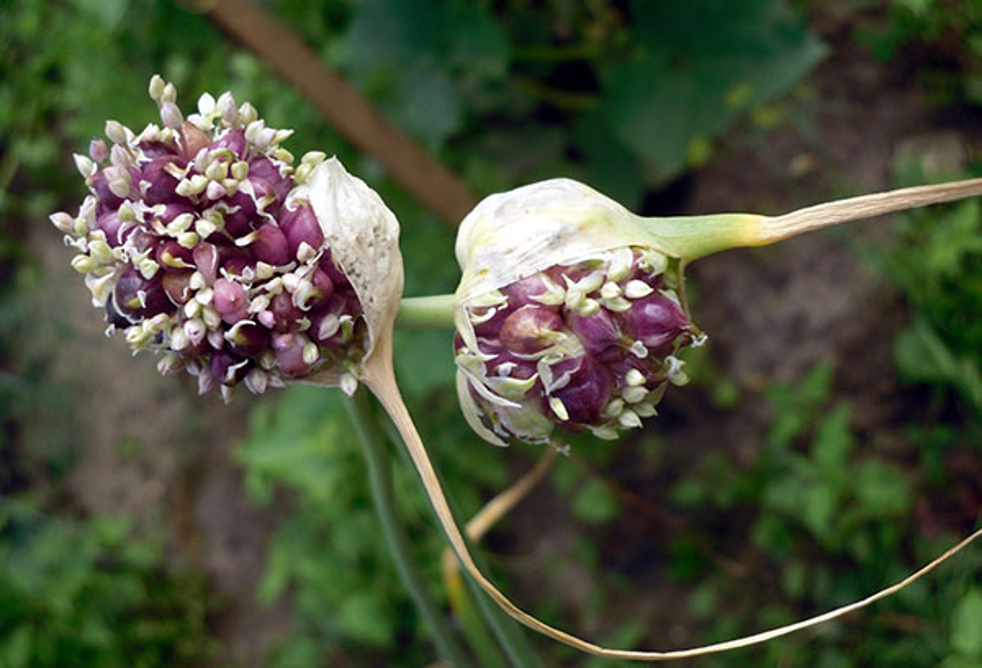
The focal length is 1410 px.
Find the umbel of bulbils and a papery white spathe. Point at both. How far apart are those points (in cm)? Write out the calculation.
Umbel of bulbils: pixel (225, 248), depth ≈ 20.5 cm
Papery white spathe: pixel (357, 251), depth ≈ 20.7 cm
Gap across the image ≈ 1.9 cm
Depth gap = 20.7 − 20.5 = 0.2 cm
Straight-line distance = √(gap across the image² + depth gap²) = √(1.9² + 0.2²) = 1.9 cm
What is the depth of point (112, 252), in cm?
20.6
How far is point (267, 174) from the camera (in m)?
0.21
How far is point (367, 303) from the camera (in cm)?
20.6
